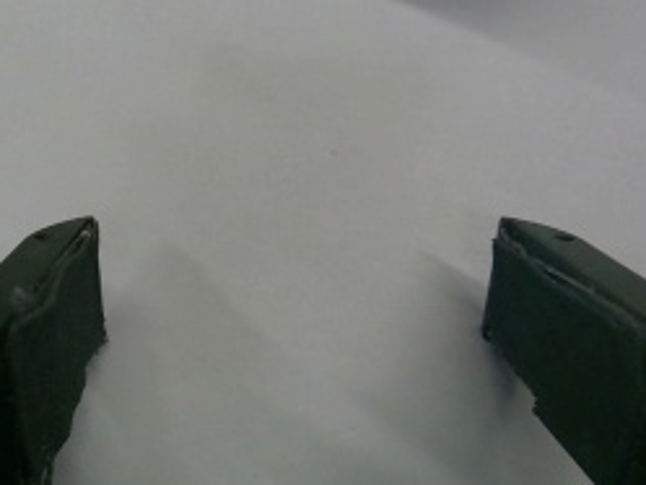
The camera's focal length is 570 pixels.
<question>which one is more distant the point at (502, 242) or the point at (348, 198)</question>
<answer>the point at (348, 198)</answer>
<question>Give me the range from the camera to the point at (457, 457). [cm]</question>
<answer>roughly 10.2 cm</answer>
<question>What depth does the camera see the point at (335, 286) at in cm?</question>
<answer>roughly 11.3 cm</answer>
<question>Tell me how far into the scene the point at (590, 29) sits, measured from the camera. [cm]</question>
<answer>roughly 15.3 cm</answer>
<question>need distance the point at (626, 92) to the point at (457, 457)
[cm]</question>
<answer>roughly 9.8 cm</answer>
